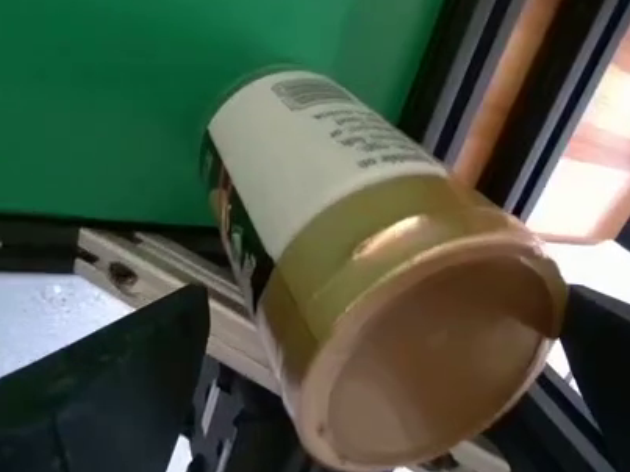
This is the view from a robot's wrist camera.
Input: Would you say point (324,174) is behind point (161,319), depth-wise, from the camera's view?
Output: Yes.
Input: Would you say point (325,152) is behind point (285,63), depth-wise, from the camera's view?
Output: No.
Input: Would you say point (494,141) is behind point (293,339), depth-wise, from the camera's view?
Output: Yes.
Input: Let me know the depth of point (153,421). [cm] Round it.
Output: 8 cm.
